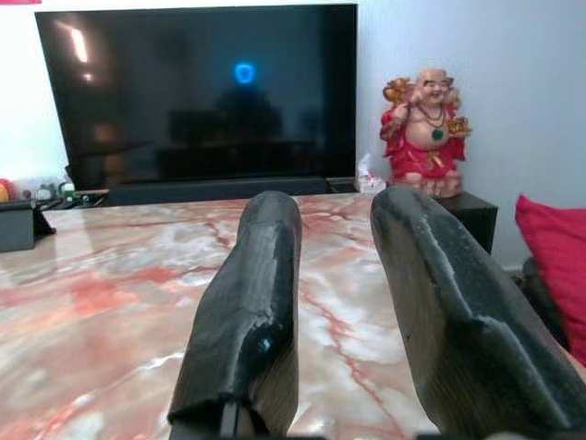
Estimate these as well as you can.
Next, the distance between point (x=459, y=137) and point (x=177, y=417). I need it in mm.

about 1358 mm

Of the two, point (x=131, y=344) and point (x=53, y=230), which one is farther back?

point (x=53, y=230)

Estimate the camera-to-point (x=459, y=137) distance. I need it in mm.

about 1247 mm

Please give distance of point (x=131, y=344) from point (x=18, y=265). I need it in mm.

about 307 mm

